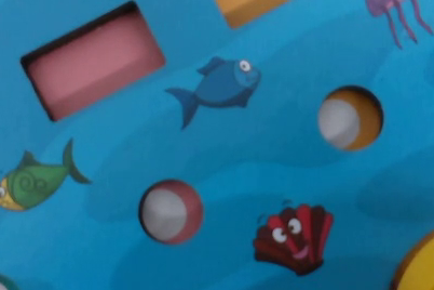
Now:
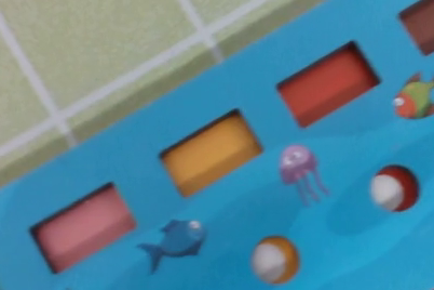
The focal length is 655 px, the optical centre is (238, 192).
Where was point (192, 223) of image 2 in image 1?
[242, 63]
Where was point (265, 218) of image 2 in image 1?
[339, 61]
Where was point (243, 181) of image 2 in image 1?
[313, 9]
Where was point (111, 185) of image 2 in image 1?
[133, 7]
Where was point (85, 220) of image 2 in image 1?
[96, 52]
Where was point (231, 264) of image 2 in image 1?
[290, 121]
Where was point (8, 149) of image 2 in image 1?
out of view
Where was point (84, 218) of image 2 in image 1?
[94, 49]
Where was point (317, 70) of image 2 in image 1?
out of view
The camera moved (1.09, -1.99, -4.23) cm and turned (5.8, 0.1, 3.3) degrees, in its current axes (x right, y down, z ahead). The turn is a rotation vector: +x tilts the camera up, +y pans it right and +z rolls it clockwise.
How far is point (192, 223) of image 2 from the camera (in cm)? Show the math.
In image 1: (242, 63)
Lens distortion: small
Without the rotation = (242, 63) rotated by (-5.8, -0.1, -3.3) degrees = (235, 131)
Parallax in y = 131 - 223 = -92 px
Pixels from centre = 131 - 192 = -61 px
Depth = (focal length × move down - pixels from centre × move ahead) / parallax = (655 × (-1.99) - (-61) × (-4.23)) / (-92) = (-1303.45 - 258.03) / (-92) = -1561.48 / (-92) = 17.0 cm
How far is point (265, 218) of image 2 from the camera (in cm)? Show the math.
In image 1: (339, 61)
Lens distortion: small
Without the rotation = (339, 61) rotated by (-5.8, -0.1, -3.3) degrees = (331, 123)
Parallax in y = 123 - 218 = -95 px
Pixels from centre = 123 - 192 = -69 px
Depth = (focal length × move down - pixels from centre × move ahead) / parallax = (655 × (-1.99) - (-69) × (-4.23)) / (-95) = (-1303.45 - 291.87) / (-95) = -1595.32 / (-95) = 16.8 cm
